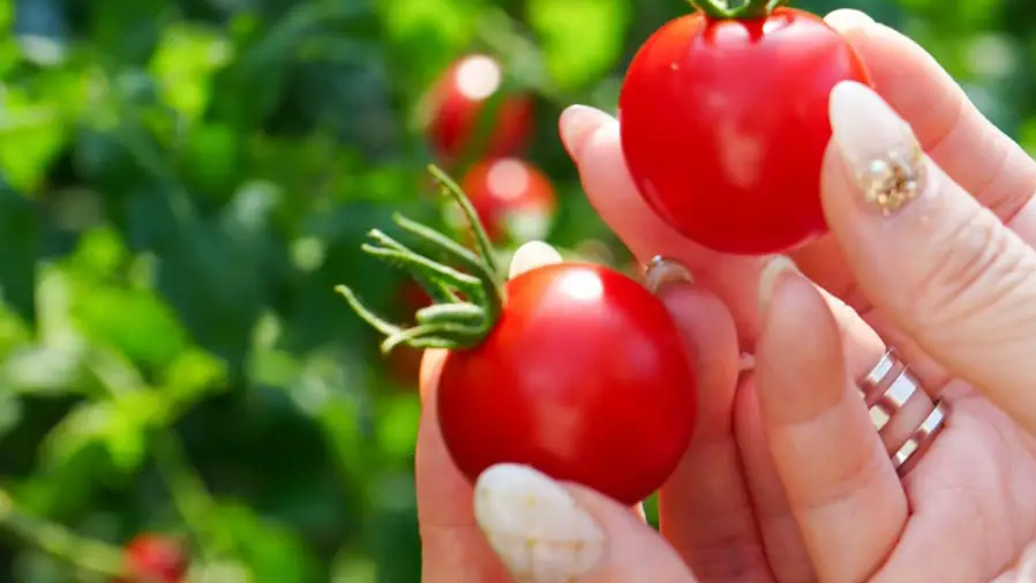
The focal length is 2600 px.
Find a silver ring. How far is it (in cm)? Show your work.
Pixel: (892, 403)
Edge pixels: (879, 357), (921, 456)
Apparent size = √((921 - 879)² + (456 - 357)²) = 108 px
True size ≈ 1.4 cm
Distance = focal length · true size / apparent size = 2600 · 1.4 / 108 = 33.7 cm
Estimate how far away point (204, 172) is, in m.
0.35
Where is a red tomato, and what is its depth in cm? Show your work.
Pixel: (575, 383)
Edge pixels: (441, 383), (691, 387)
Apparent size = √((691 - 441)² + (387 - 383)²) = 250 px
True size ≈ 2.8 cm
Distance = focal length · true size / apparent size = 2600 · 2.8 / 250 = 29.1 cm
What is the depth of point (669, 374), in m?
0.30
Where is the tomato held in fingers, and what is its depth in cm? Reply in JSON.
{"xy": [733, 95], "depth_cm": 28.9}
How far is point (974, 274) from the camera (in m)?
0.28
